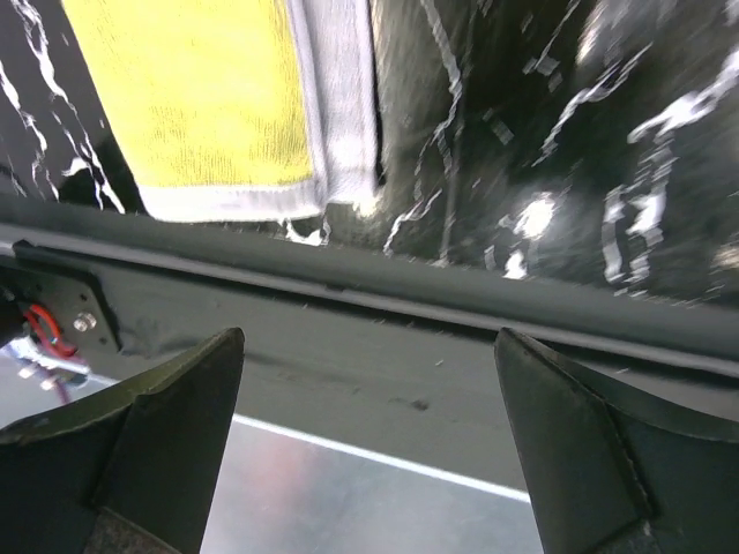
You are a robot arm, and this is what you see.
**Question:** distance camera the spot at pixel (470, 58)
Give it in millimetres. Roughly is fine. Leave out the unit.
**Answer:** 167

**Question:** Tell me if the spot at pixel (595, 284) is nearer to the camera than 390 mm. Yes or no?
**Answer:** yes

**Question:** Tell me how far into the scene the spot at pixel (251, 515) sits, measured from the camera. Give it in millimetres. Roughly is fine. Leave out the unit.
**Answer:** 441

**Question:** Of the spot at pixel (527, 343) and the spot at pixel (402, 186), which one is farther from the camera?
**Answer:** spot at pixel (402, 186)

